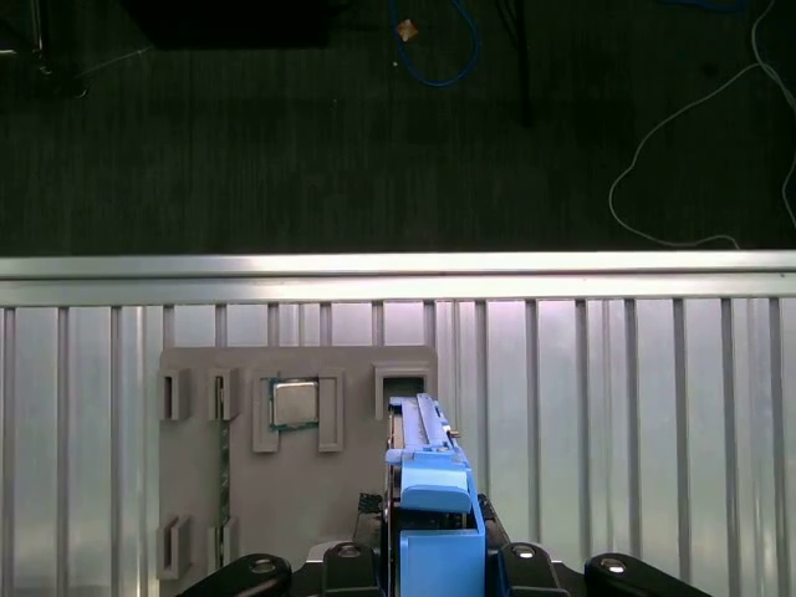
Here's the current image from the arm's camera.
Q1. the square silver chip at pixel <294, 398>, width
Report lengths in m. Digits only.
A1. 0.033

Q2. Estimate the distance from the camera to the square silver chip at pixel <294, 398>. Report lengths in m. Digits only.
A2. 0.355

